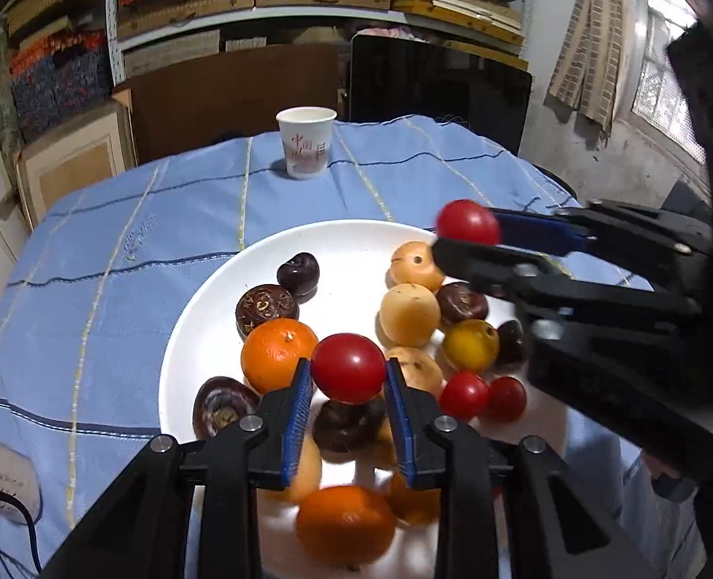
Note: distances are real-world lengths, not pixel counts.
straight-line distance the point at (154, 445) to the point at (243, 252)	16.5 cm
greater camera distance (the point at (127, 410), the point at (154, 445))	The point at (127, 410)
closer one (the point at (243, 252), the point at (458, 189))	The point at (243, 252)
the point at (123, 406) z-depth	15.3 cm
